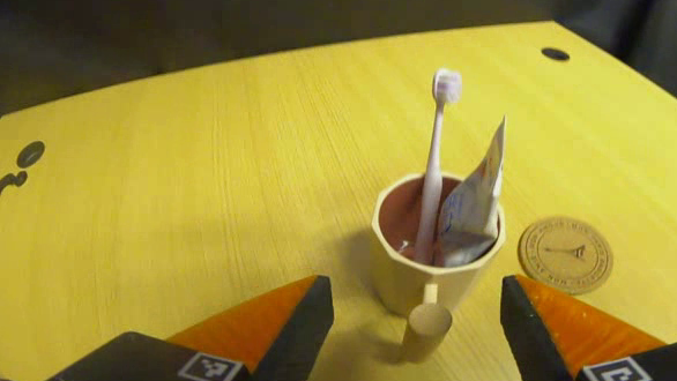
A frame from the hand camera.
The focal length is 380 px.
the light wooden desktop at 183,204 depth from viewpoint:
33cm
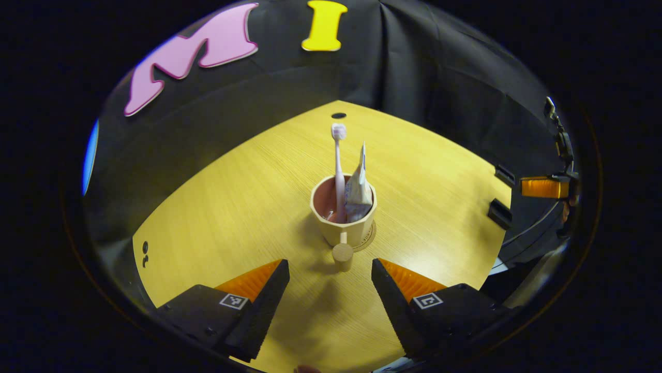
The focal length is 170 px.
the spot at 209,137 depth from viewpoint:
35cm
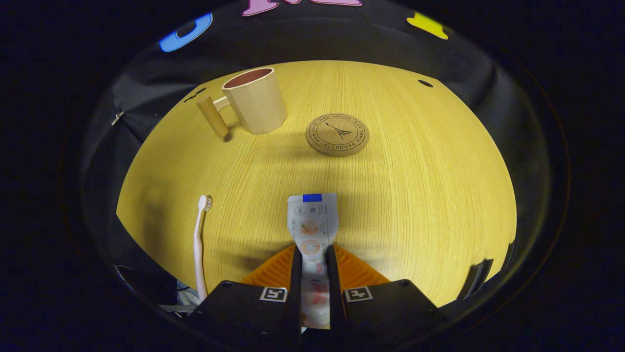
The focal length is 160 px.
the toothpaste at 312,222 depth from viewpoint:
13cm
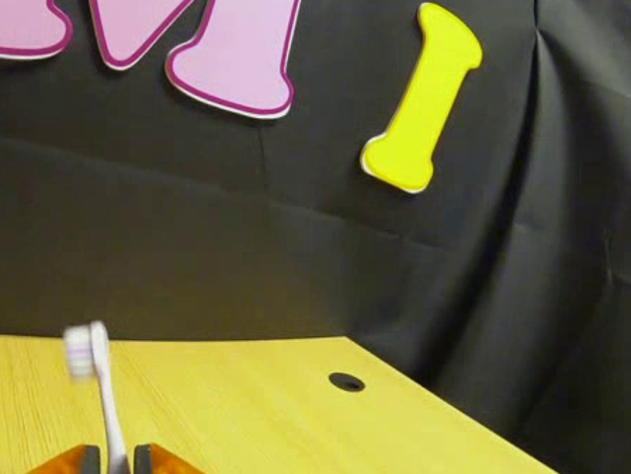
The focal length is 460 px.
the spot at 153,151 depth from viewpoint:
38cm
